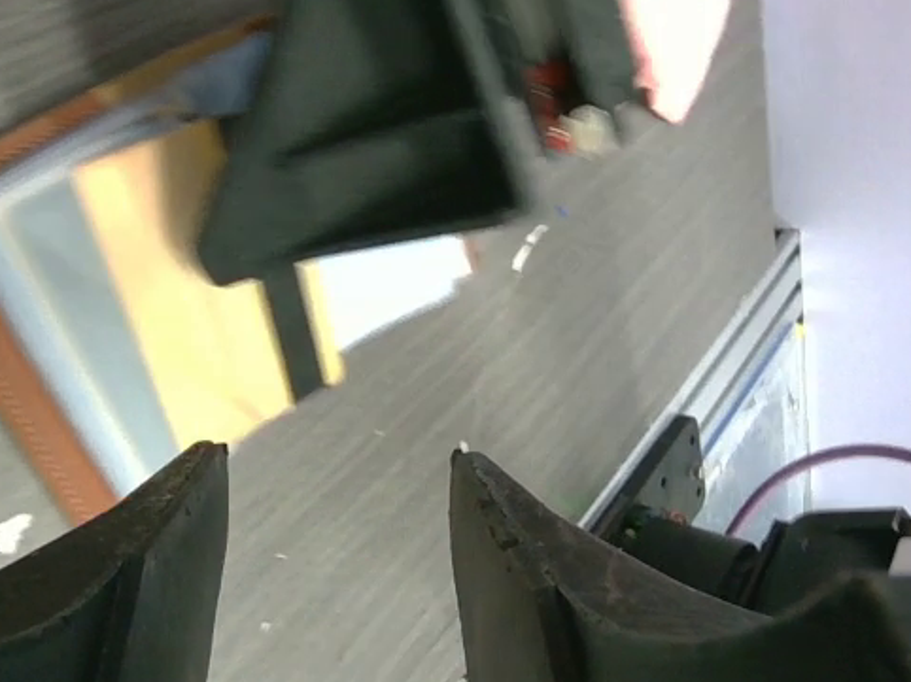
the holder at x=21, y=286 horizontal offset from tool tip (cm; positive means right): -6.9
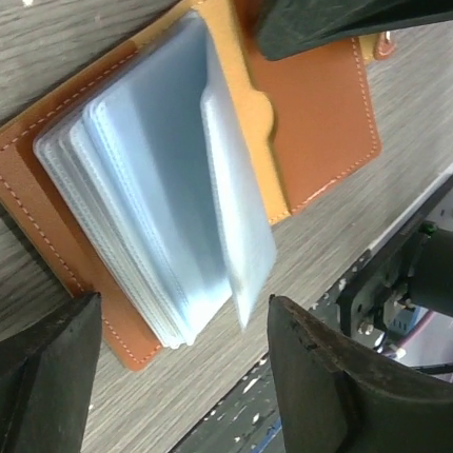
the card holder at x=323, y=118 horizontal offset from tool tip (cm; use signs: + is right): +6.0
